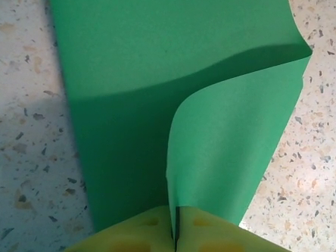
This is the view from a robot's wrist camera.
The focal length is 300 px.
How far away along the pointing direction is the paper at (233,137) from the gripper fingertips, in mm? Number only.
21
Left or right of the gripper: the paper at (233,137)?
right
